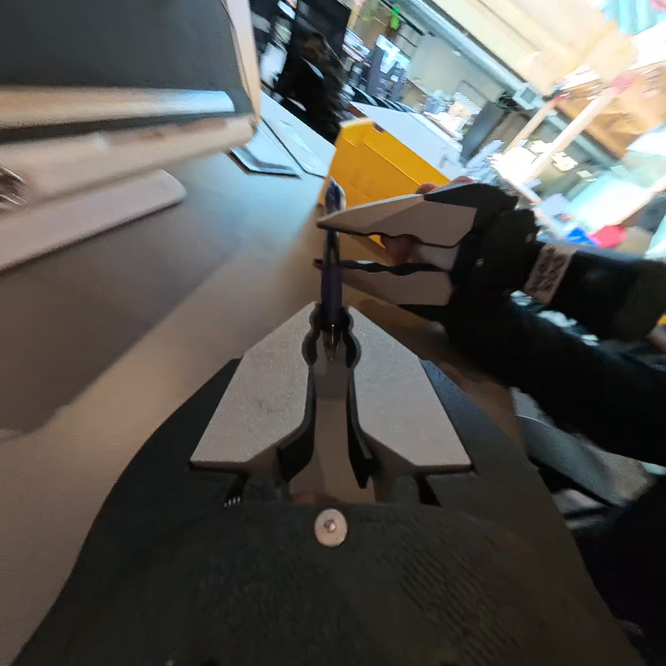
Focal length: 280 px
which one closer to camera, the blue pen @ column 331, row 288 or the brown table @ column 108, row 288?
=> the blue pen
which one closer to camera, the white stand @ column 104, row 214 or the yellow bin @ column 375, row 169?
=> the white stand
which one closer to camera, the point at column 304, row 316 or the point at column 95, row 193?
=> the point at column 304, row 316
which one closer to camera, the point at column 497, row 49 or the point at column 473, row 432?
=> the point at column 473, row 432
which one closer to camera, the point at column 549, row 322 or the point at column 427, row 101?
=> the point at column 549, row 322
What's the spatial distance between the blue pen @ column 331, row 288 and the white stand @ column 104, row 214?
=> 202 mm
